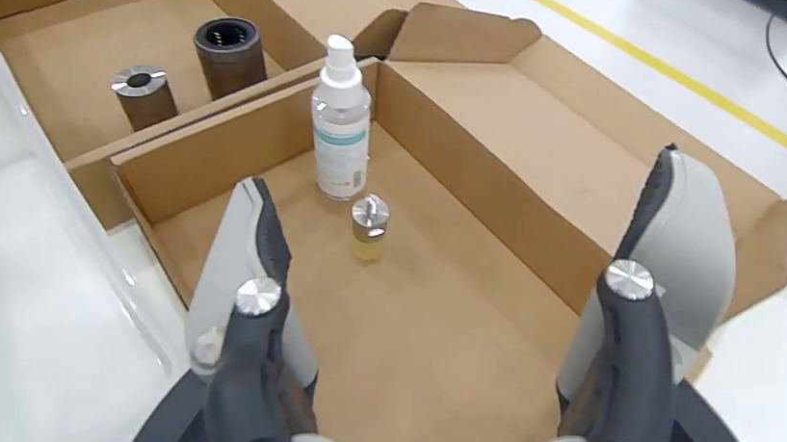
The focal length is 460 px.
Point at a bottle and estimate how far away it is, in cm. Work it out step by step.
Position in the image: (340, 135)
Opposite edges: (311, 117), (370, 117)
Apparent size = 370 - 311 = 59 px
Real size ≈ 3.9 cm
Depth = focal length · real size / apparent size = 460 · 3.9 / 59 = 30.4 cm
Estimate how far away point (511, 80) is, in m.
0.503
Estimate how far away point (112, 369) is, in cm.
27.3
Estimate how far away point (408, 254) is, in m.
0.354
